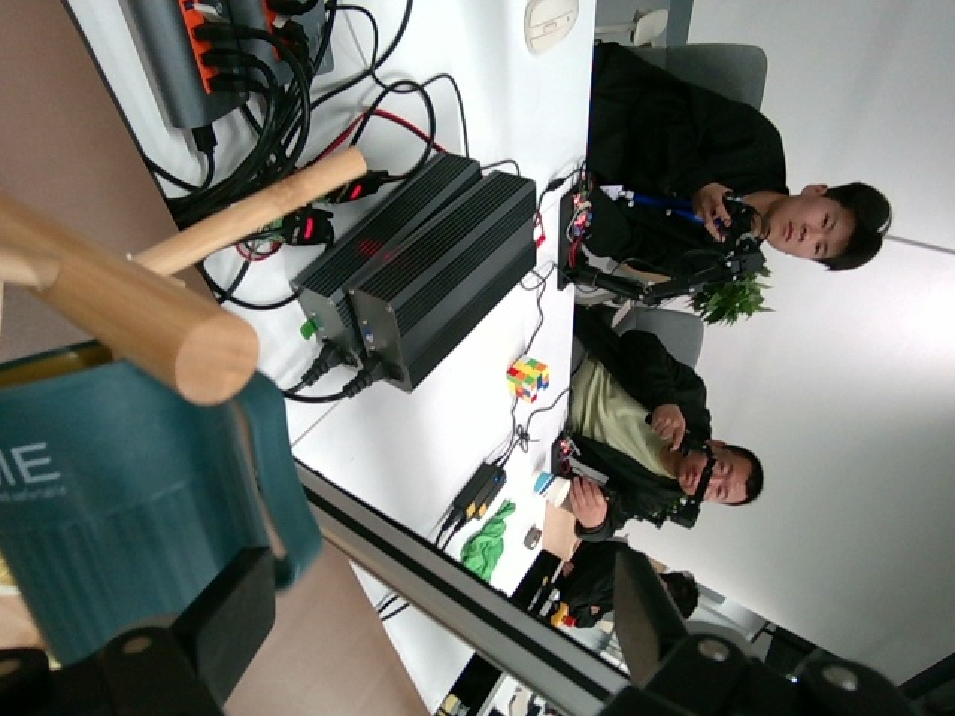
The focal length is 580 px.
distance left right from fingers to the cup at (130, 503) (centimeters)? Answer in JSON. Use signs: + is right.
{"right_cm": -9.4}

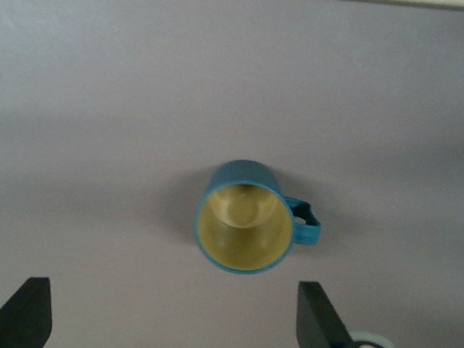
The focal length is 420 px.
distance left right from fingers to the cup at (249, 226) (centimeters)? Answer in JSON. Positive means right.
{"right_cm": 5.8}

